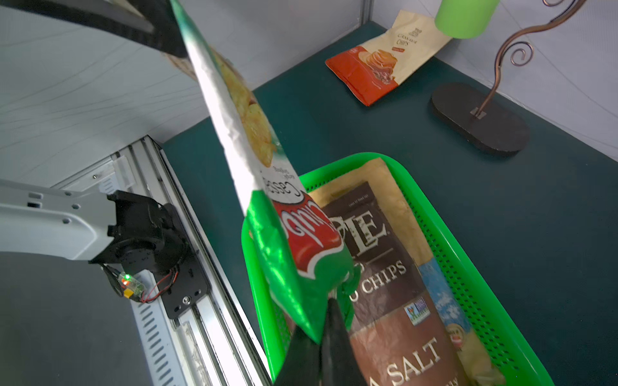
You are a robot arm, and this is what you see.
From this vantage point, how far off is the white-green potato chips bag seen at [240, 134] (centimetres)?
Its depth is about 8.6 centimetres.

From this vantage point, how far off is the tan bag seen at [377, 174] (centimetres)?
Its depth is about 31.8 centimetres.

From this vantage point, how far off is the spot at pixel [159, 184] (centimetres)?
Its depth is about 47.7 centimetres.

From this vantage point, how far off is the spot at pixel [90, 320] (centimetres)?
Its depth is about 36.1 centimetres.

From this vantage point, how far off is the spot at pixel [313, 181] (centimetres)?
Its depth is about 35.1 centimetres.

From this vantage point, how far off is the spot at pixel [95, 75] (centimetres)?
Its depth is about 42.1 centimetres.

